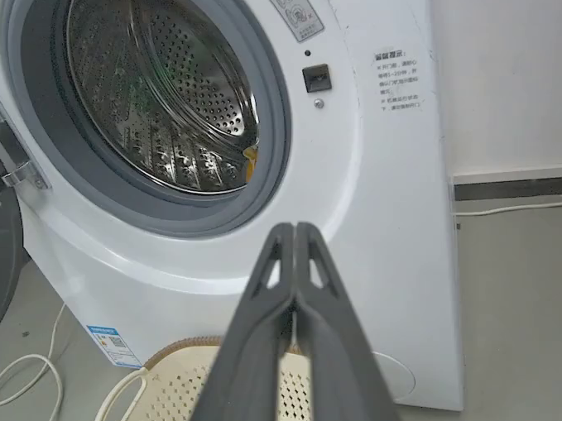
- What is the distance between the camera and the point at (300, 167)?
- 403mm
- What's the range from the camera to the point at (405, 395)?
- 529mm
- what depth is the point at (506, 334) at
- 626mm
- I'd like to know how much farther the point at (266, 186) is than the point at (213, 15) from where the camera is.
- 87mm
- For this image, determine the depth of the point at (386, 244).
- 396mm
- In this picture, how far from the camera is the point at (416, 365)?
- 488mm
